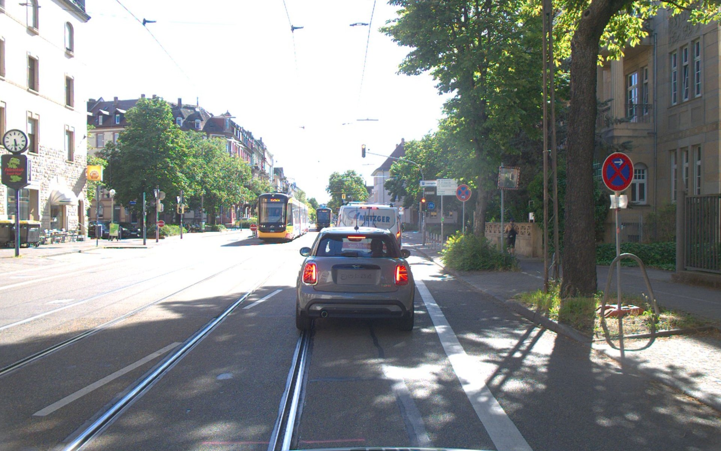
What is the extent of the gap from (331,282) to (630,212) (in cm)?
2258

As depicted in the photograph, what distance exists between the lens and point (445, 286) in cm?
1551

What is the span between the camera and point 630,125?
89.4ft

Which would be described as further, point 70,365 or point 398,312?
point 398,312

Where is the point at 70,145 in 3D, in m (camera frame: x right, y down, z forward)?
(-20.08, -4.93, 41.12)

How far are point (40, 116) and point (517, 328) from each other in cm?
3556

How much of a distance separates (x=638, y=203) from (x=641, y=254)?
702cm

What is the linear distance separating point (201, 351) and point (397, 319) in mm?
3171

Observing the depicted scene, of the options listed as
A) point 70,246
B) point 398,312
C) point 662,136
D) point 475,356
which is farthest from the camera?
point 70,246

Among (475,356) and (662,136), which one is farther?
(662,136)

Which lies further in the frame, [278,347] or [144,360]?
[278,347]

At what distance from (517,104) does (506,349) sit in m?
15.0

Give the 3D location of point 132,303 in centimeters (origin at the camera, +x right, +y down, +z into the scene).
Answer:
(-445, 148, 1153)

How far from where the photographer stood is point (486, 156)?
20.5 meters

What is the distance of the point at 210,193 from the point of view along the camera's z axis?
7904 centimetres

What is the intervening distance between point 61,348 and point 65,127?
121 ft

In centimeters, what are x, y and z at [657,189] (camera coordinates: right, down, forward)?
(1303, -136, 2711)

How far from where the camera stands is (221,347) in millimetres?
7501

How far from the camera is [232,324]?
29.6 feet

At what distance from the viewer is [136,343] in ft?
25.3

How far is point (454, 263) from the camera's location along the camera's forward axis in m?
20.9

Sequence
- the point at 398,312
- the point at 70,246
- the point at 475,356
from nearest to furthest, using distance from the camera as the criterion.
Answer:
1. the point at 475,356
2. the point at 398,312
3. the point at 70,246

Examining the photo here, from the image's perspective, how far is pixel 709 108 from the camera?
76.8 ft
